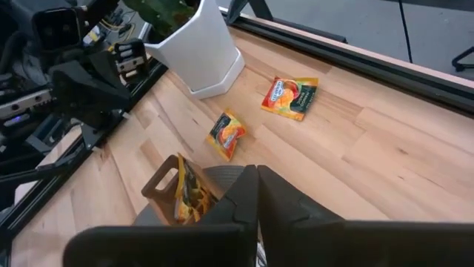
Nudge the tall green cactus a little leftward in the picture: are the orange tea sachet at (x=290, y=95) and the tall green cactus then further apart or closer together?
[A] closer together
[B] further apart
B
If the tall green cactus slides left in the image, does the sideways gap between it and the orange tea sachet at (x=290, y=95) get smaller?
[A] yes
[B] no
B
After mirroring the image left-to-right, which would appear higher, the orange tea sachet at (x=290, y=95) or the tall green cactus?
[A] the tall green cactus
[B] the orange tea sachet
A
